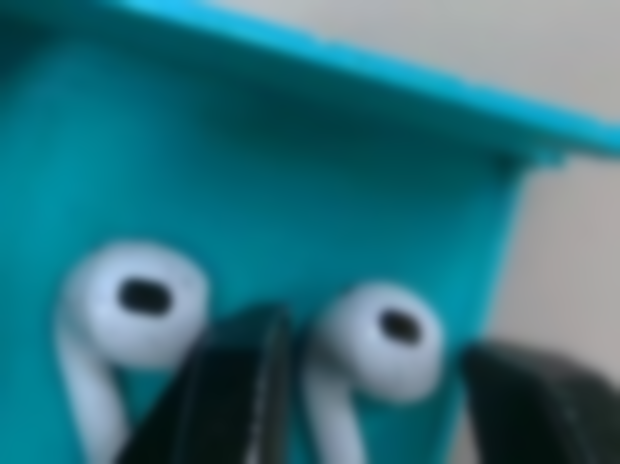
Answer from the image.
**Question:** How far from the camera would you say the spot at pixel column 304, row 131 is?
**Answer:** 10 cm

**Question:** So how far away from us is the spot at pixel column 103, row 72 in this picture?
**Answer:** 10 cm

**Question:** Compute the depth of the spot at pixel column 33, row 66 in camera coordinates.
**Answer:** 9 cm

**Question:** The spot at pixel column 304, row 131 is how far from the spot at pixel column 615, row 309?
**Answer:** 5 cm

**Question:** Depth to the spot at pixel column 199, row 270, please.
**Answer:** 10 cm

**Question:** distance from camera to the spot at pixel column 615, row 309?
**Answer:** 11 cm

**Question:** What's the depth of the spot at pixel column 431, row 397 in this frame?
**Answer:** 11 cm

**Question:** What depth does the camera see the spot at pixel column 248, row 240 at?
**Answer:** 10 cm

